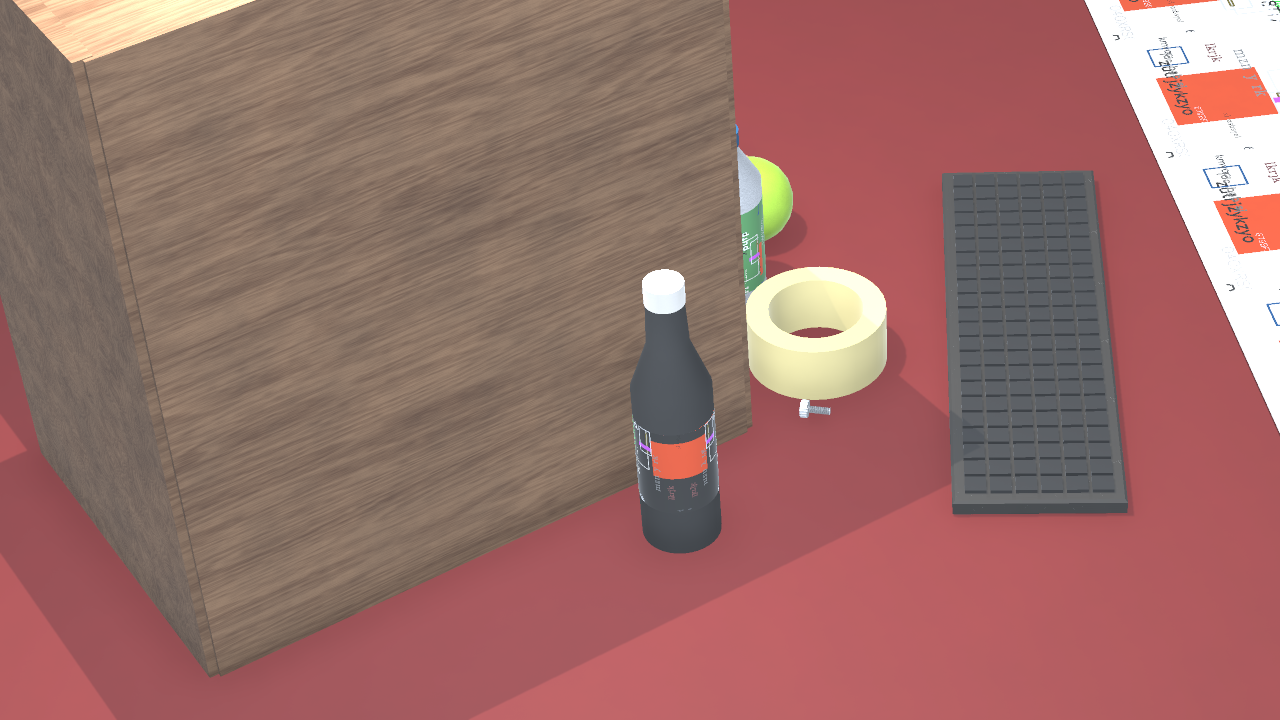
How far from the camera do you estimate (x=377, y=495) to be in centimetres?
204.7

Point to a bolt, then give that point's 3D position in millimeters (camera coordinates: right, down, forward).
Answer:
[811, 409], at (135, 39, 2233)

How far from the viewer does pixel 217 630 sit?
6.656 ft

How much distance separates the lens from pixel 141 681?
6.743 ft

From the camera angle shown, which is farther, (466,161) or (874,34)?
(874,34)

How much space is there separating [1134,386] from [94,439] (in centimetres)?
80.6

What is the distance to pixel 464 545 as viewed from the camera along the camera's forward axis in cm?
212.2

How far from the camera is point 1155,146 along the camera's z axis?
12.647ft

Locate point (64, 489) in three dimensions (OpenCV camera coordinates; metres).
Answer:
(-0.452, 0.102, 2.231)

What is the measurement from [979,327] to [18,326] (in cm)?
75.7

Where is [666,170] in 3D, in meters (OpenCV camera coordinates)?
(0.019, -0.136, 2.040)

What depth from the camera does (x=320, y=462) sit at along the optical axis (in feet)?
6.56

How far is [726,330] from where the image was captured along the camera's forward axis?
2158 mm

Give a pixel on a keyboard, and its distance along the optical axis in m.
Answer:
(1029, 347), 2.267 m

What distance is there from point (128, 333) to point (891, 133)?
89.8 centimetres

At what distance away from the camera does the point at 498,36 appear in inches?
74.58

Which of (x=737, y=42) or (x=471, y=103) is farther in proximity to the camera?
(x=737, y=42)

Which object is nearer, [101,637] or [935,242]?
[101,637]

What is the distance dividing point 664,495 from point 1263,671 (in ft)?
1.46
